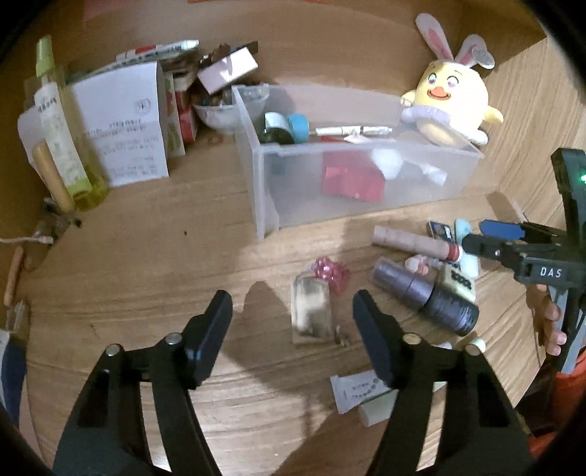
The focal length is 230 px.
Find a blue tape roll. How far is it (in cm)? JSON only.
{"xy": [299, 126], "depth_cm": 23.3}
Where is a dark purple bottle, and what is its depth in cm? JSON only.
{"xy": [425, 297], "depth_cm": 12.7}
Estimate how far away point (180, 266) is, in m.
0.154
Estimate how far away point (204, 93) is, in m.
0.229
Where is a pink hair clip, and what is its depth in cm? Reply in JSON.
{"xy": [329, 273], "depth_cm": 15.6}
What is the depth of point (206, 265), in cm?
15.7
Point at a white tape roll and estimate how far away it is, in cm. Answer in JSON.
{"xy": [386, 163], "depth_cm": 15.3}
